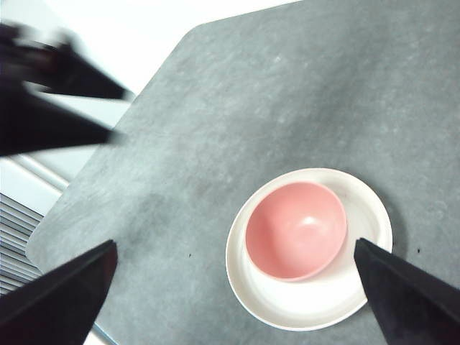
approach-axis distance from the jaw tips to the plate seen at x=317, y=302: 174 millimetres
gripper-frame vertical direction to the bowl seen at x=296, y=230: Down
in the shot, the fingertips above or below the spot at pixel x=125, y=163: Below
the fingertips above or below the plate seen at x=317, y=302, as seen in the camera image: Above
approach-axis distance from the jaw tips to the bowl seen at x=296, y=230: 254 millimetres
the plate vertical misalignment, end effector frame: Down 189 millimetres
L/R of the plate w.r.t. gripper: Right
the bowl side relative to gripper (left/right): Right
